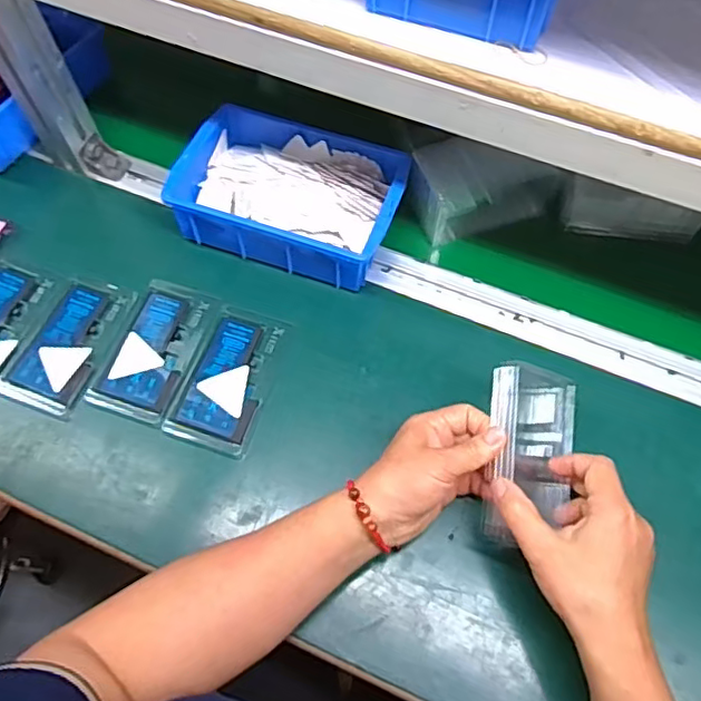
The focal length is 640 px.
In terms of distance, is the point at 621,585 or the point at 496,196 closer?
the point at 621,585

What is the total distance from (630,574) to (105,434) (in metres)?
0.403

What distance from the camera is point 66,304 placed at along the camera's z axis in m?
0.576

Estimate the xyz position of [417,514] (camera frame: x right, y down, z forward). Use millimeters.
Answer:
(46, 111, 445)

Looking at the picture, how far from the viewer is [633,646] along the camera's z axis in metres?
0.387

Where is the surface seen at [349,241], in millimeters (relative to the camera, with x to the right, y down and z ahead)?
(-1, -101, 575)

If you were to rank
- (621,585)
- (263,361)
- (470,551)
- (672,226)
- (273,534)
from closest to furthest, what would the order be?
1. (621,585)
2. (273,534)
3. (470,551)
4. (263,361)
5. (672,226)

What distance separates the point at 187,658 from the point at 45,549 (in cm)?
85.3

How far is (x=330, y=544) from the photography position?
17.38 inches

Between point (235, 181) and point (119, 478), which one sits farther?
point (235, 181)

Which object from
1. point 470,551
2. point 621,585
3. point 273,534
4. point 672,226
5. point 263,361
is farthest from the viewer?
point 672,226

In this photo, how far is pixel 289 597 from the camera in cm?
43.8

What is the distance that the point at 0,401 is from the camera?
544 mm

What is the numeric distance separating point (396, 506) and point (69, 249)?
0.403 meters

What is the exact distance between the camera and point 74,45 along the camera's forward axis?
0.635 metres

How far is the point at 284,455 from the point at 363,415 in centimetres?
7.3

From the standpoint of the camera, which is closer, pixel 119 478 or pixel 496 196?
pixel 119 478

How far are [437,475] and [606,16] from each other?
1.130 ft

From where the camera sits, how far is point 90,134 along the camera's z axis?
62.5 cm

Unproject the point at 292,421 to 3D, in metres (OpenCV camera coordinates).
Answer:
(-0.048, 0.058, 0.529)

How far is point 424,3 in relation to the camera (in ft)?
1.312

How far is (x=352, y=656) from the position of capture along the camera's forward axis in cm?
46.0

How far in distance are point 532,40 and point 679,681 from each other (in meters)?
0.450
